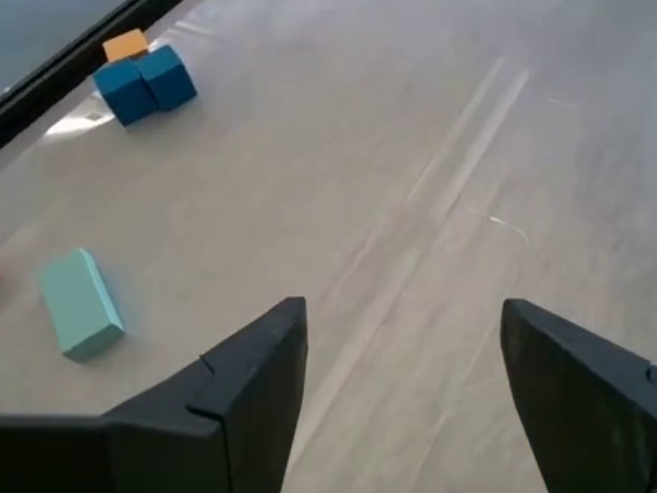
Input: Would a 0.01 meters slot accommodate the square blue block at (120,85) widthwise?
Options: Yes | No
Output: No
